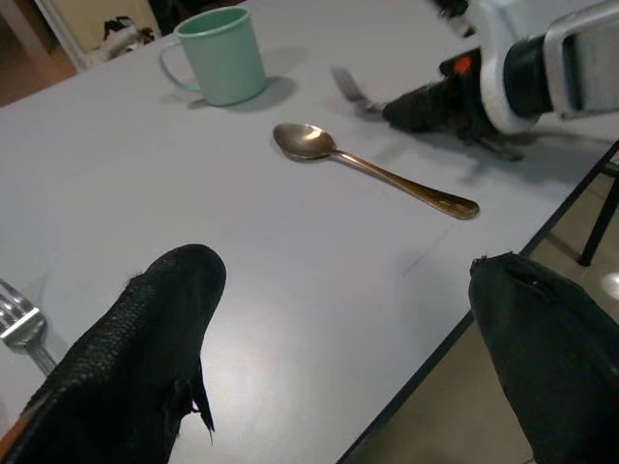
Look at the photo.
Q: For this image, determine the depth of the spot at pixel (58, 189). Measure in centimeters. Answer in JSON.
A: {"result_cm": 37.7}
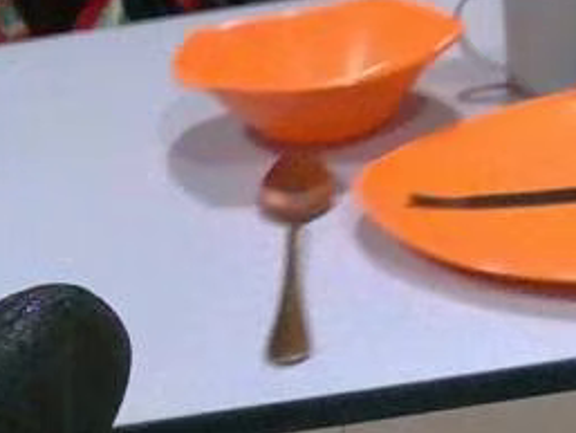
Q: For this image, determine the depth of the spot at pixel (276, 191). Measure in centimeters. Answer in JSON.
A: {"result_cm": 48.4}
